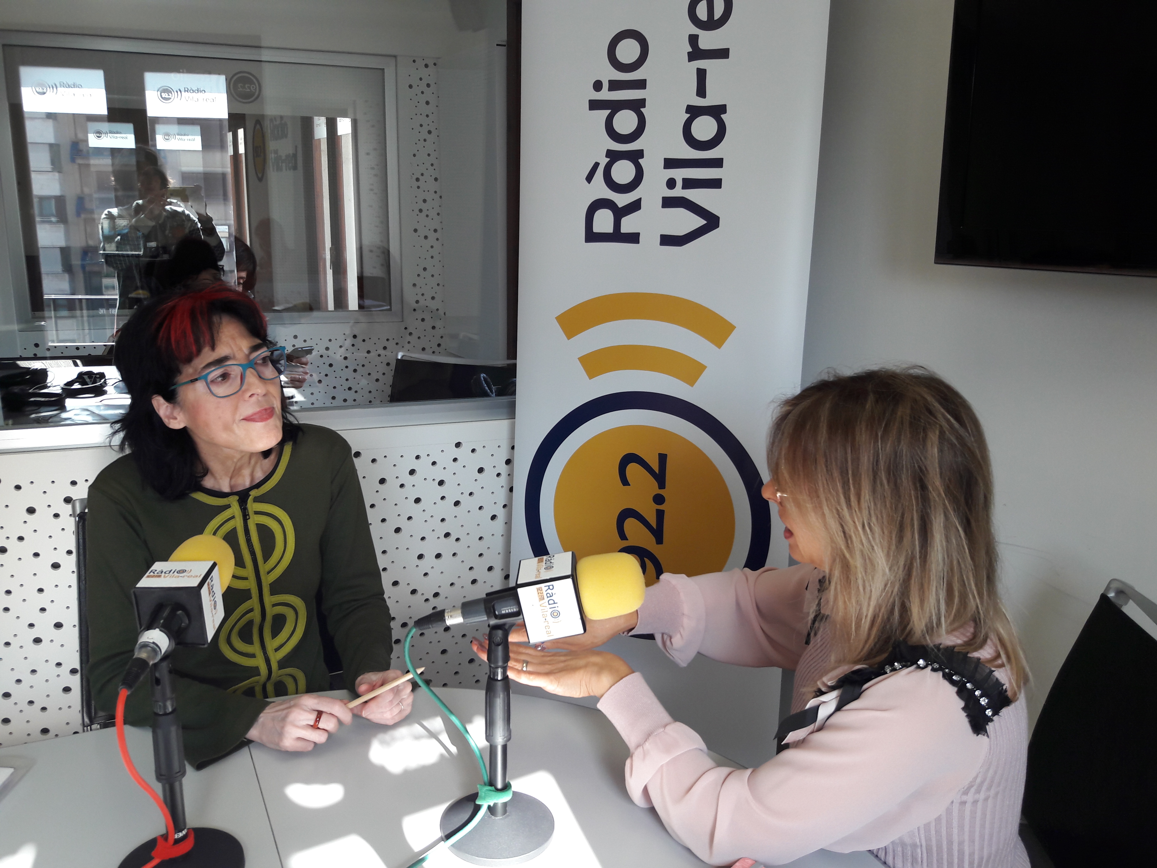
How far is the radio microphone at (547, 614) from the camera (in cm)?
104.3
